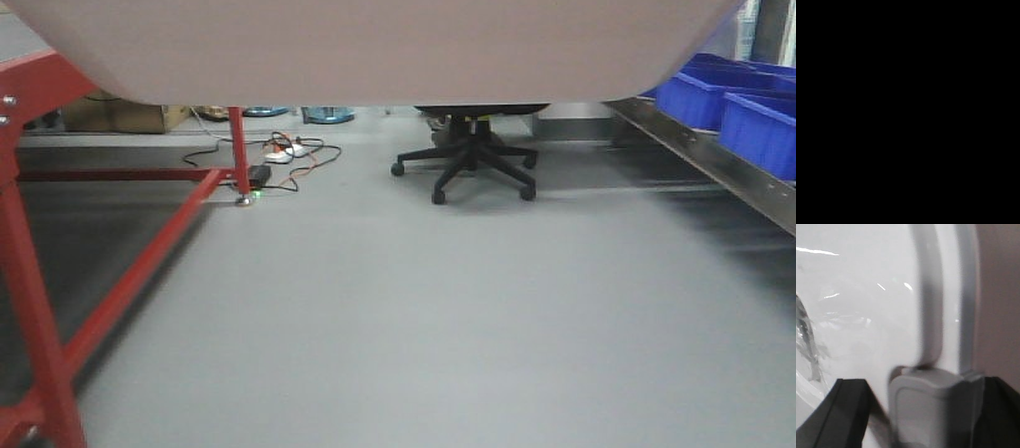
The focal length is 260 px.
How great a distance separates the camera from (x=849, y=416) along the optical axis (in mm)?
86

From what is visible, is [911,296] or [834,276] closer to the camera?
[911,296]

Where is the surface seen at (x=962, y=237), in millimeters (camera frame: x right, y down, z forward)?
(16, -29, 76)

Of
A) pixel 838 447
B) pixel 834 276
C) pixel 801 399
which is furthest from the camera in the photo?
pixel 801 399

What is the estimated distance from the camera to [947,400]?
0.080 metres

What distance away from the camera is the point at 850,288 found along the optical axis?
0.346 feet

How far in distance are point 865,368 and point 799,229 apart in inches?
2.73

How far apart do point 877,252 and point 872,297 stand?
0.017 m

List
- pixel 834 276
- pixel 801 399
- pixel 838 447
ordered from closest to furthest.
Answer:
pixel 838 447 → pixel 834 276 → pixel 801 399

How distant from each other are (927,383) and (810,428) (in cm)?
3.7

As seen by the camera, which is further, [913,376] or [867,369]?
[867,369]

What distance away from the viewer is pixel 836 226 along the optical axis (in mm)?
99

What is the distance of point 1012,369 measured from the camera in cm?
11.7

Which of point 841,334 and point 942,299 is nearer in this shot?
point 942,299

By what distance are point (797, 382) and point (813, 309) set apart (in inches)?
4.73

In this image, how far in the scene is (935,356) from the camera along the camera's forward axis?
0.293 feet

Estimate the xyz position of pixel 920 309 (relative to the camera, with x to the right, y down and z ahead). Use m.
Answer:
(0.004, -0.008, 0.082)

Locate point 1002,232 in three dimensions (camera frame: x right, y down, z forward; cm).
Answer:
(3.2, -3.5, 8.6)

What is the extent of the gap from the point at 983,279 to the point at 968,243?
0.040ft

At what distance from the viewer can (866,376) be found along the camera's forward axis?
4.60 inches

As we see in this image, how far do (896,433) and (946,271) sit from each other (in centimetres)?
6.3

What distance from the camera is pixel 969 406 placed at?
88 millimetres

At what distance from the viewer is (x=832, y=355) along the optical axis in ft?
0.468
